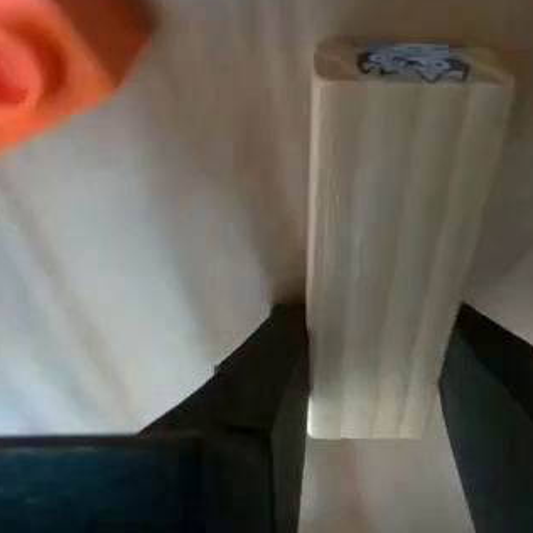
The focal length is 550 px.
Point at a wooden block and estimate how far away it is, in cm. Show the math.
Pixel: (403, 230)
Endpoints: (309, 238), (476, 245)
Apparent size = sqrt((476 - 309)**2 + (245 - 238)**2) = 167 px
True size ~ 2.5 cm
Distance = focal length * true size / apparent size = 550 * 2.5 / 167 = 8.2 cm
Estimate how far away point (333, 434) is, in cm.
10.5
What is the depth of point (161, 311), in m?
0.11
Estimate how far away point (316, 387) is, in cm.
9.8
